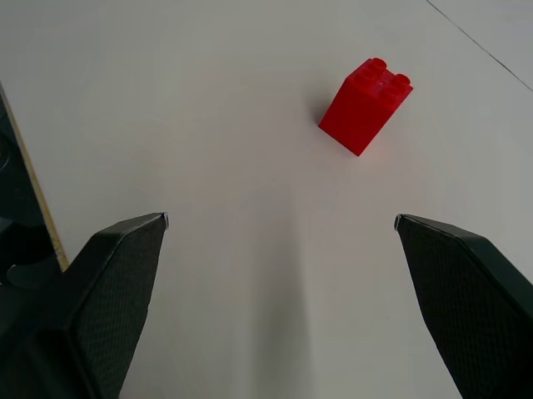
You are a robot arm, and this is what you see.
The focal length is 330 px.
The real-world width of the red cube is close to 3.2cm.
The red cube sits 17.9cm from the camera.
